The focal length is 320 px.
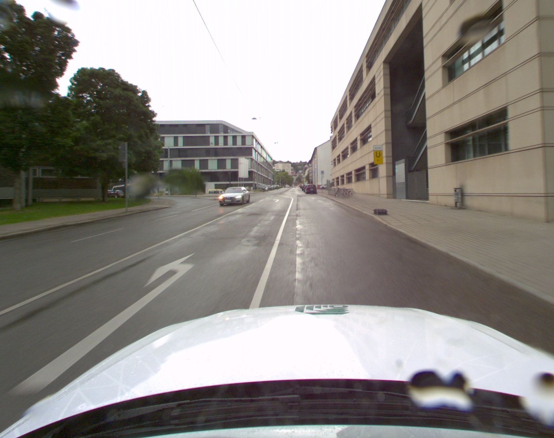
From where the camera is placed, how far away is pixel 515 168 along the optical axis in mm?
10802

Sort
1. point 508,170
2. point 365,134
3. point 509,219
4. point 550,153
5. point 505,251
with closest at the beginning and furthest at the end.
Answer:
point 505,251 < point 550,153 < point 509,219 < point 508,170 < point 365,134

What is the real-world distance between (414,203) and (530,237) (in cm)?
1164

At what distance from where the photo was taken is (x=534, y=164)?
32.2 ft

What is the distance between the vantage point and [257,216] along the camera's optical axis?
52.3 ft

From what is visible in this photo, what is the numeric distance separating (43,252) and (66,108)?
18.1 metres

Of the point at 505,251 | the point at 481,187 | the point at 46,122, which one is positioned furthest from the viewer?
the point at 46,122

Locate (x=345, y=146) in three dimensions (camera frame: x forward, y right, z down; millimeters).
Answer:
(53023, 11811, -12156)

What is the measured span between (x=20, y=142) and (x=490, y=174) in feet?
86.1

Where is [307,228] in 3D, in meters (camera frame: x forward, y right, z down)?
(11.35, 1.13, 0.28)

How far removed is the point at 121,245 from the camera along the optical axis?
9785 mm

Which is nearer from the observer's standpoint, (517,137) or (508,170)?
(517,137)

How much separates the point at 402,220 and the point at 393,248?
495 cm

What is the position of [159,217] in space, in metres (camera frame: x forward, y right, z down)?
(18.55, -6.18, -0.14)

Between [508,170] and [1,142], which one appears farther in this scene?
[1,142]

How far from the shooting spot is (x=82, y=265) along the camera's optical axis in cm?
745

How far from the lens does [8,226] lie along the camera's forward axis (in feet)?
51.2

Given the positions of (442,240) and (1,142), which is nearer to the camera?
(442,240)

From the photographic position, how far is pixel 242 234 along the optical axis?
34.4 ft

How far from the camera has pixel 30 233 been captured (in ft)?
45.9

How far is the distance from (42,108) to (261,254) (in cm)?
2195

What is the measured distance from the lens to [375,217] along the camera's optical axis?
13.3 meters

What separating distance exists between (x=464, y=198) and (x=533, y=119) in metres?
5.58
